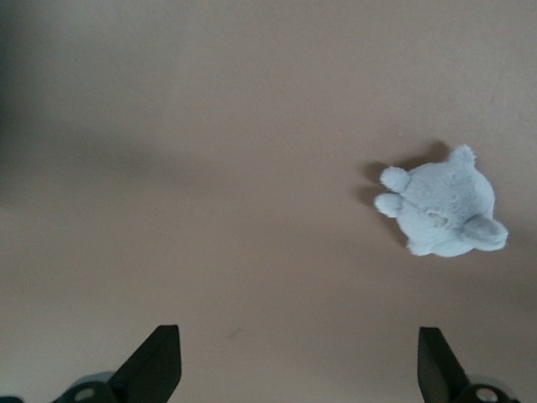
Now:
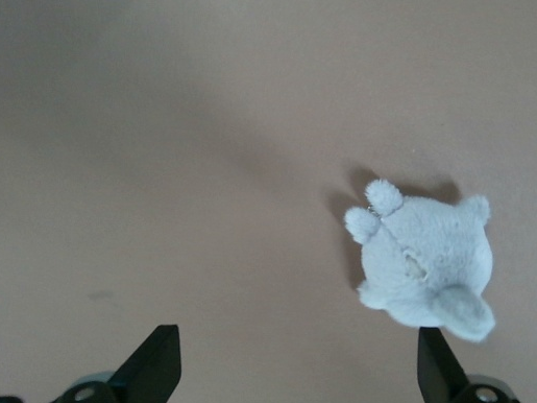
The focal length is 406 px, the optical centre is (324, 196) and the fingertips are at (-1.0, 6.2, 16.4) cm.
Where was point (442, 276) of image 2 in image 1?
[459, 217]
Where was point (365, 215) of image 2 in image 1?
[388, 198]
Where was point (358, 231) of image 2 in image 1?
[388, 210]
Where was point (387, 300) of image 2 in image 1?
[430, 247]
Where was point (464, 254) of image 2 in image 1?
[467, 194]
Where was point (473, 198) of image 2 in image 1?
[458, 150]
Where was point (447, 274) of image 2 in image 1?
[462, 213]
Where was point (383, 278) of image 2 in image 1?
[420, 234]
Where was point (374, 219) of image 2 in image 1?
[396, 197]
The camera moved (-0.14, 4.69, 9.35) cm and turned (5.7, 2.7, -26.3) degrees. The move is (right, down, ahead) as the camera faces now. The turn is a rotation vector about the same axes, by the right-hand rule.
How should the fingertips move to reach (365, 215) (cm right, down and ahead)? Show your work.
Match in image 1: (388, 198)
Lens distortion: small
Without the rotation = (388, 198) rotated by (-5.7, -2.7, 26.3) degrees = (353, 261)
Parallax in y = 261 - 215 = 46 px
Pixels from centre = 261 - 196 = 65 px
Depth = (focal length · move down - pixels from centre · move ahead) / parallax = (406 · 4.69 - 65 · 9.35) / 46 = (1904.14 - 607.75) / 46 = 1296.39 / 46 = 28.2 cm
Right of the camera = (x - centre x) · depth / focal length = (365 - 324) · 28.2 / 406 = 2.8 cm
Down from the camera = (y - centre y) · depth / focal length = (215 - 196) · 28.2 / 406 = 1.3 cm
Offset = (right, down, depth) - fingertips = (2.8, 1.3, 28.2) - (-1.0, 6.2, 16.4) = (3.8, -4.9, 11.8) cm
Between the fingers? no
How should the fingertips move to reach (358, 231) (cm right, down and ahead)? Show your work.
Match in image 1: (388, 210)
Lens distortion: small
Without the rotation = (388, 210) rotated by (-5.7, -2.7, 26.3) degrees = (348, 272)
Parallax in y = 272 - 231 = 41 px
Pixels from centre = 272 - 196 = 76 px
Depth = (focal length · move down - pixels from centre · move ahead) / parallax = (406 · 4.69 - 76 · 9.35) / 41 = (1904.14 - 710.6) / 41 = 1193.54 / 41 = 29.1 cm
Right of the camera = (x - centre x) · depth / focal length = (358 - 324) · 29.1 / 406 = 2.4 cm
Down from the camera = (y - centre y) · depth / focal length = (231 - 196) · 29.1 / 406 = 2.5 cm
Offset = (right, down, depth) - fingertips = (2.4, 2.5, 29.1) - (-1.0, 6.2, 16.4) = (3.4, -3.7, 12.7) cm
Between the fingers? no
